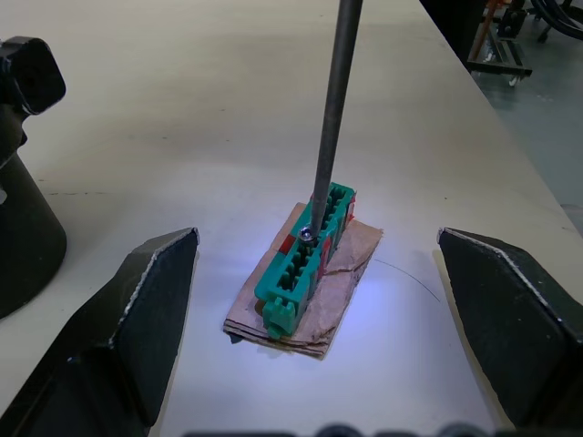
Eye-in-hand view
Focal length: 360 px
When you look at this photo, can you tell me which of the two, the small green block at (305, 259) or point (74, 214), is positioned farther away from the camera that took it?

point (74, 214)

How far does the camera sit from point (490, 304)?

7.5 cm

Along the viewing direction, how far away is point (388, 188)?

13.6 cm

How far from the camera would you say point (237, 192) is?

13.2 cm

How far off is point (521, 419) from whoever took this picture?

6.5 cm

